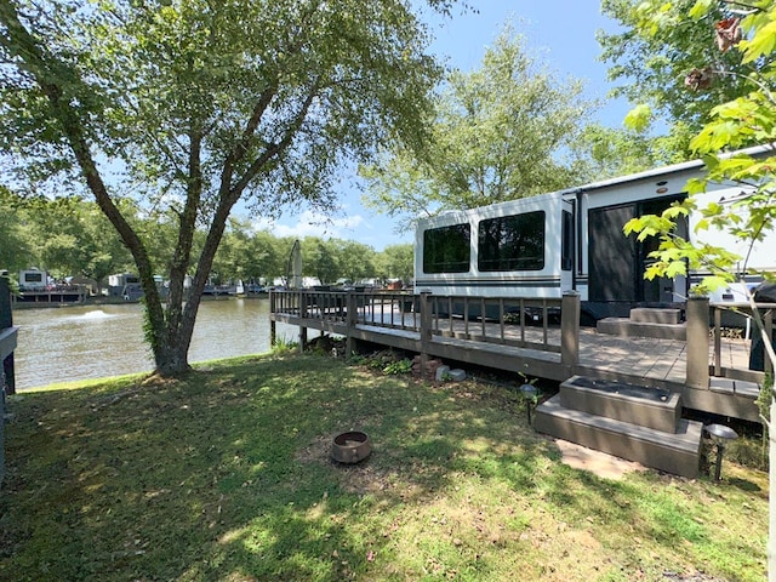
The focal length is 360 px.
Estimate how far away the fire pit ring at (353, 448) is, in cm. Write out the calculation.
Endpoints: (330, 448), (371, 448)
Physical size ≈ 35.3 cm
Size in pixels = 371 - 330 = 41 px
Depth = focal length × physical size / size in pixels = 360 × 35.3 / 41 = 310.0 cm
